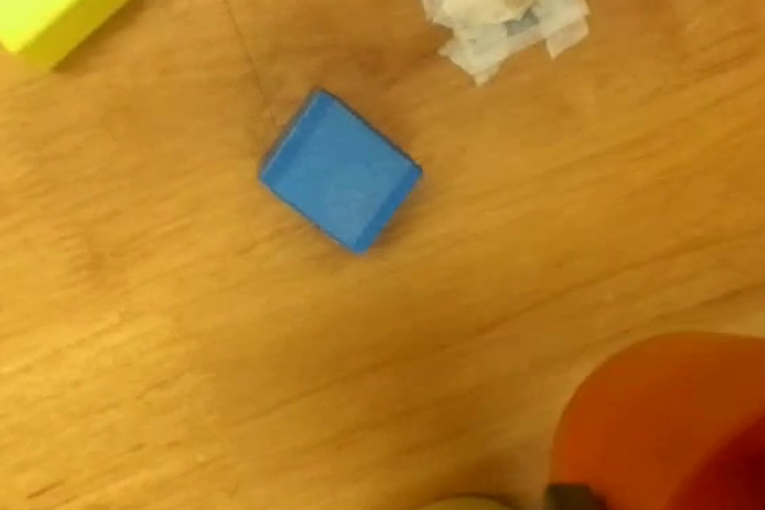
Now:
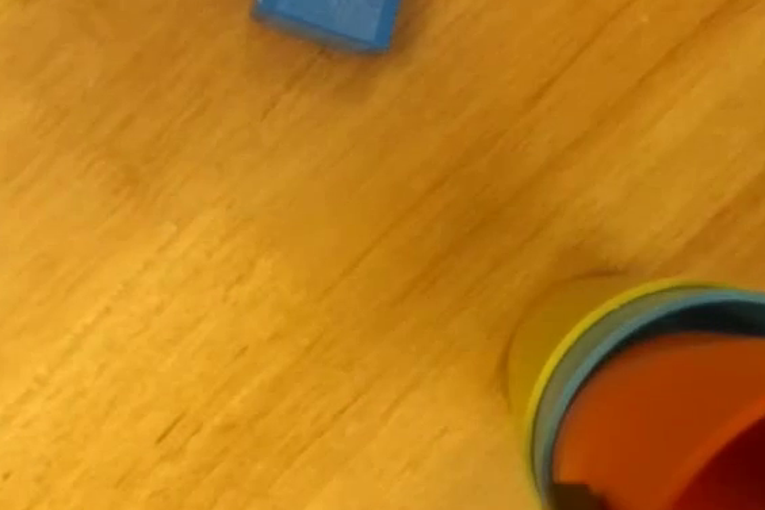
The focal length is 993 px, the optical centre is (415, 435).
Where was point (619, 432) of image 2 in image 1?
moved
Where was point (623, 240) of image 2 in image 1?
[521, 472]
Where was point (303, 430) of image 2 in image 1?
out of view
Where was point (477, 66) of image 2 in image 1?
[446, 282]
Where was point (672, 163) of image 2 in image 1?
hidden
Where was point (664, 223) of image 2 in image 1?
hidden
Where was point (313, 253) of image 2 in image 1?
[238, 386]
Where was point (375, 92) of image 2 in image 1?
[347, 271]
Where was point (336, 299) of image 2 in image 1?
[243, 432]
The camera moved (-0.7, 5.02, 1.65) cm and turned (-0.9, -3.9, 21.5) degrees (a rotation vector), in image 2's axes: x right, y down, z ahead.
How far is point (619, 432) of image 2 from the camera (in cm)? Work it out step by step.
In image 1: it moved, so can't triangulate
Estimated depth: about 17.9 cm
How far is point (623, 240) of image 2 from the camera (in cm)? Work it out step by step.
In image 1: (521, 472)
Lens distortion: small
With the camera's turn undone = (521, 472) rotated by (0.9, 3.9, -21.5) degrees = (592, 403)
Disparity in y = 403 - 240 = 163 px
Pixels from centre = 403 - 435 = -32 px
Depth = (focal length * move down - pixels from centre * move ahead) / disparity = (993 * 5.02 - (-32) * 1.65) / 163 = (4984.86 - (-52.8)) / 163 = 5037.66 / 163 = 30.9 cm
